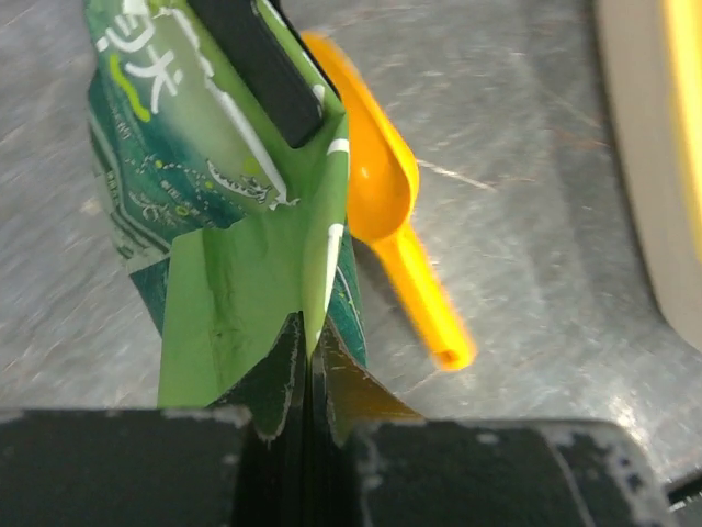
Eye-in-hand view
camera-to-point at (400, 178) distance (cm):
27.2
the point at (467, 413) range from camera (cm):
36.1
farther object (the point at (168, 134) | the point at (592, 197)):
point at (592, 197)
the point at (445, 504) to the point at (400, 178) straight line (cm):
25.0
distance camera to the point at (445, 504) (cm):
3.1
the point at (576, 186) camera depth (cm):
35.3
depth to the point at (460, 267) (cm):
34.1
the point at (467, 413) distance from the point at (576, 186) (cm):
18.4
